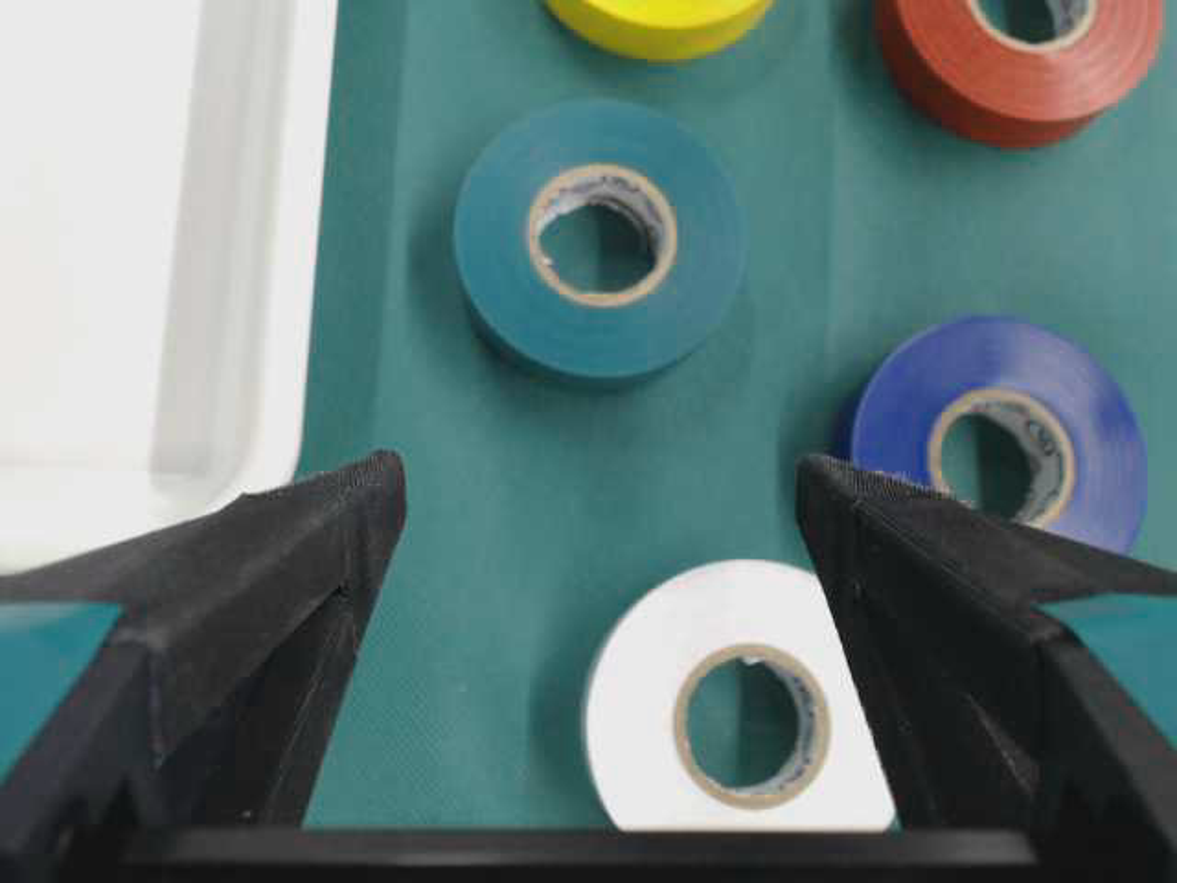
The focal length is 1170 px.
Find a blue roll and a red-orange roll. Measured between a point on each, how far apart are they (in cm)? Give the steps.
Blue roll: pixel (615, 155), depth ≈ 29.1 cm
Red-orange roll: pixel (990, 87), depth ≈ 30.2 cm
Gap across the image ≈ 10.0 cm
Depth gap = 30.2 - 29.1 = 1.1 cm
Total distance = √(gap across the image² + depth gap²) = √(10.0² + 1.1²) = 10.1 cm
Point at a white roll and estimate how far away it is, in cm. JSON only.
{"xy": [754, 611], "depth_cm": 27.4}
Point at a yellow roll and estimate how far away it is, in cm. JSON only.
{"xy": [615, 32], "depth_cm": 30.5}
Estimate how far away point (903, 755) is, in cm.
13.4
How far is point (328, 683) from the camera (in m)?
0.138
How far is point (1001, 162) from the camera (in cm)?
31.9
